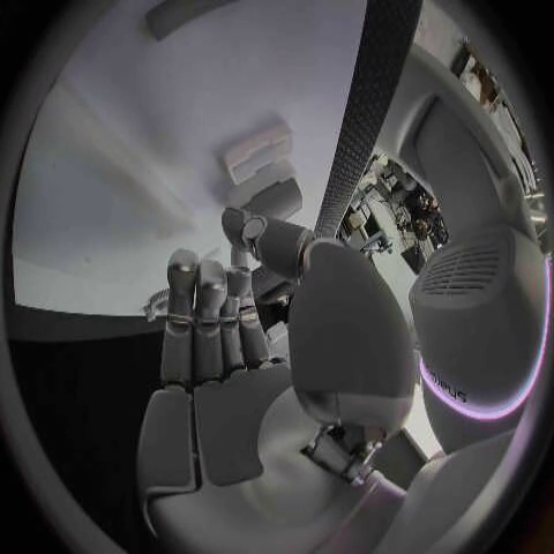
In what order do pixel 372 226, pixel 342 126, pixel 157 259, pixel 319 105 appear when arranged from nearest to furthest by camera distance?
pixel 319 105
pixel 342 126
pixel 157 259
pixel 372 226

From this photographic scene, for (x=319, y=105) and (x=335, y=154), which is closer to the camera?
(x=319, y=105)

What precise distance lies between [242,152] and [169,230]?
9.3cm

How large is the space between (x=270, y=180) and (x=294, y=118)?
0.057 metres

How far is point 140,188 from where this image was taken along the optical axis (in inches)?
3.22

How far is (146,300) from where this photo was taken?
202mm

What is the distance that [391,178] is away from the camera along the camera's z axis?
65.26 inches

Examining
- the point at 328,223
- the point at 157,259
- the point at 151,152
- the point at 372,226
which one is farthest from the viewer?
the point at 372,226

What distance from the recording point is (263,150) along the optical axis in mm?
109

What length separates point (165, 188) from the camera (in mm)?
96

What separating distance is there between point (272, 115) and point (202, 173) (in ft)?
0.212

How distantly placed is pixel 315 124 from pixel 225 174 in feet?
0.289

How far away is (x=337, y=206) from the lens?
299 mm

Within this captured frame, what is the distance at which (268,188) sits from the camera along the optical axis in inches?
5.34

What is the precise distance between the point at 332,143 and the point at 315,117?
4.5cm

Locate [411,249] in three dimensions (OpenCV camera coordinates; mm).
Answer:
(2274, -344, 1935)

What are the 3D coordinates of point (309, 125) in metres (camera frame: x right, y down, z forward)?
(0.033, -0.106, 0.110)

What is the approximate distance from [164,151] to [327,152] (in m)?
0.158

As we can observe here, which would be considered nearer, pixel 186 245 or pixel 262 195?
pixel 262 195

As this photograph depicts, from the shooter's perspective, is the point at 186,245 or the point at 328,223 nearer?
the point at 186,245

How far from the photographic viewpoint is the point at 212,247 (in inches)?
7.79

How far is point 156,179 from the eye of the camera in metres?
0.086

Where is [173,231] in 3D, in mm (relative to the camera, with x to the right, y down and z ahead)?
(-100, -36, 136)
